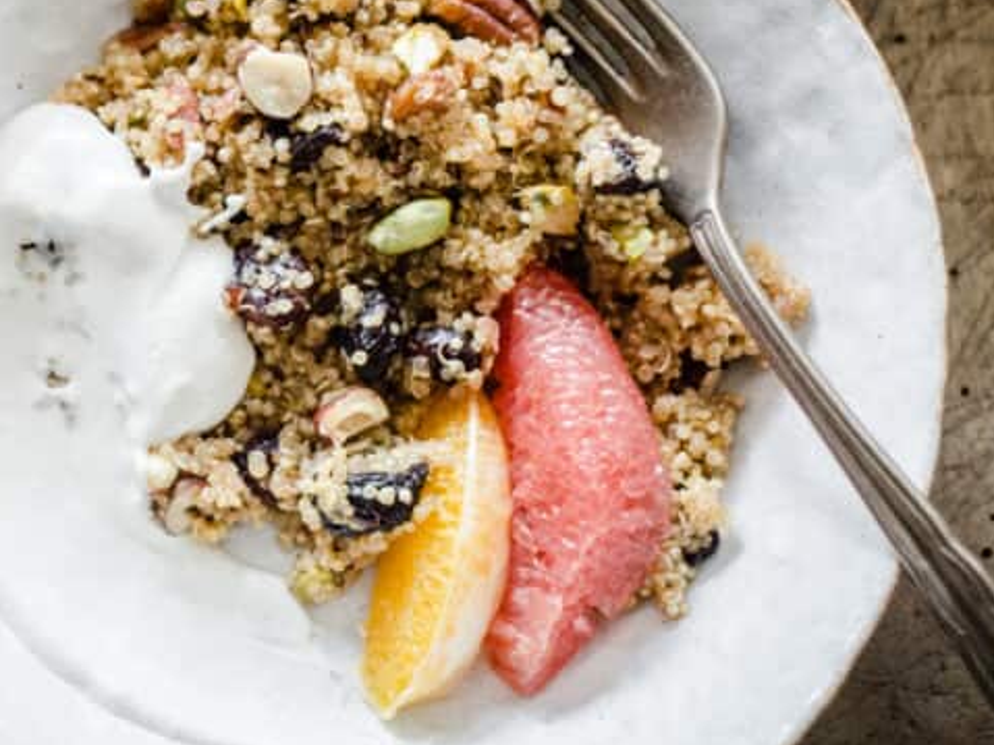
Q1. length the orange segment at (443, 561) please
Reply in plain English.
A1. I'd say 5.3 centimetres.

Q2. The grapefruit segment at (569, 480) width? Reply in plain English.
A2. Roughly 2.5 centimetres.

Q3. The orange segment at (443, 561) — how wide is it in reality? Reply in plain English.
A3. 1.9 centimetres, roughly.

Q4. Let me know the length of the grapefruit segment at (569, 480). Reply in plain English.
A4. About 6.6 centimetres, I think.

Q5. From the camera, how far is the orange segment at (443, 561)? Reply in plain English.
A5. About 45.9 centimetres.

